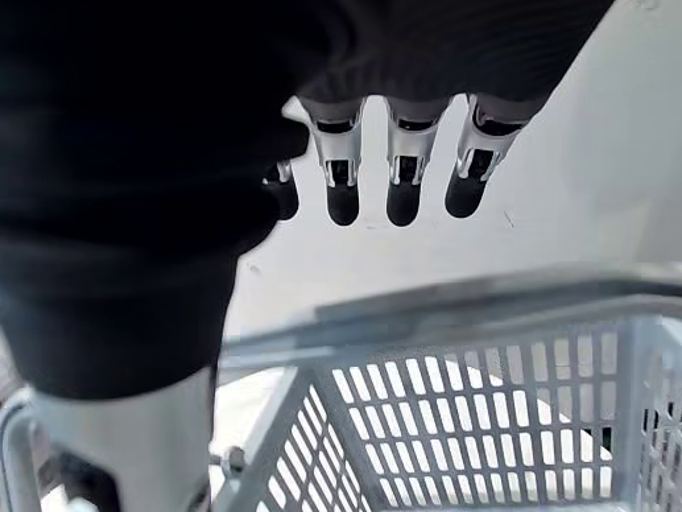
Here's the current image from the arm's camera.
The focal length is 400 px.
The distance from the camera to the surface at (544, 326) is 14.3 cm.
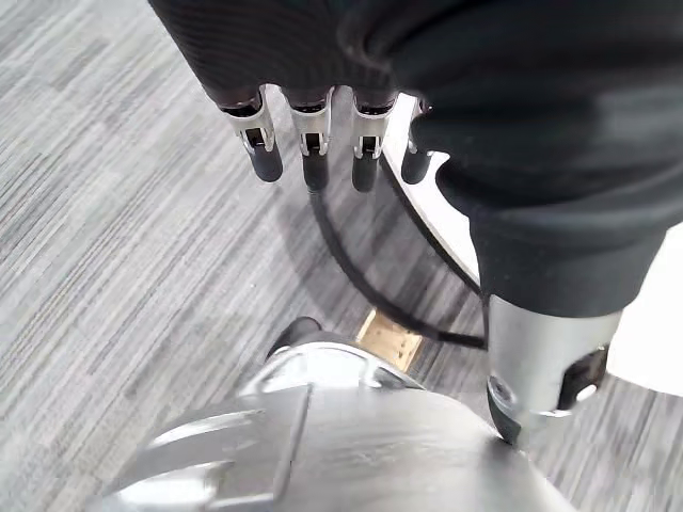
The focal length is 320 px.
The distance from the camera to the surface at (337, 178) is 60.4 cm.
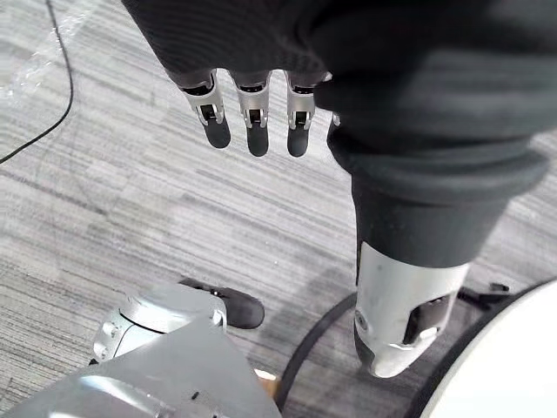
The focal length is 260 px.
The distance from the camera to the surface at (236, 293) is 54.2 cm.
